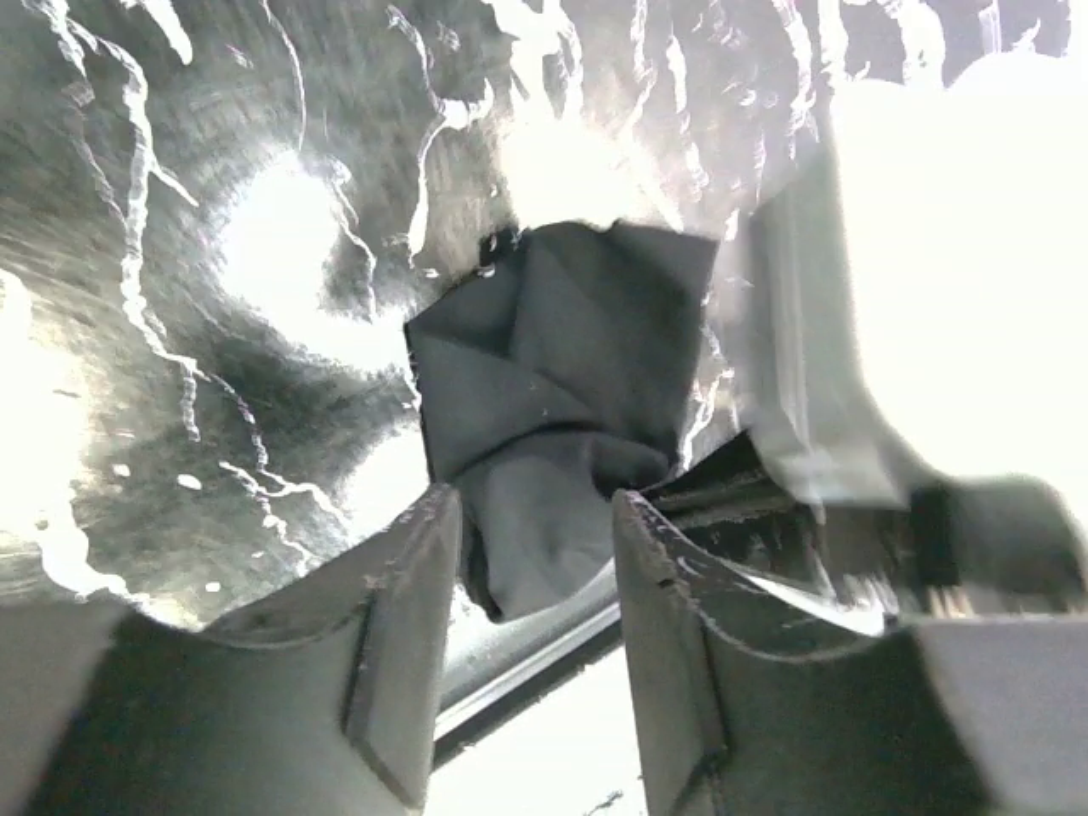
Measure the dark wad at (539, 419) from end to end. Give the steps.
Real size ~ 12.6 cm
Endpoints: (509, 620), (570, 221)
Apparent size = sqrt((570 - 509)**2 + (620 - 221)**2) = 404 px
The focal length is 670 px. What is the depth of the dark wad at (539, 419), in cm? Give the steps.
Depth = focal length * real size / apparent size = 670 * 12.6 / 404 = 20.9 cm
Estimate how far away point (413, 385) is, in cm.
19.2
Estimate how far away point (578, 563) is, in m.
0.208
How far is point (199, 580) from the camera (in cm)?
17.4
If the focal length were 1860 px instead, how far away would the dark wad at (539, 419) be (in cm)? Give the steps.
Depth = focal length * real size / apparent size = 1860 * 12.6 / 404 = 58.0 cm
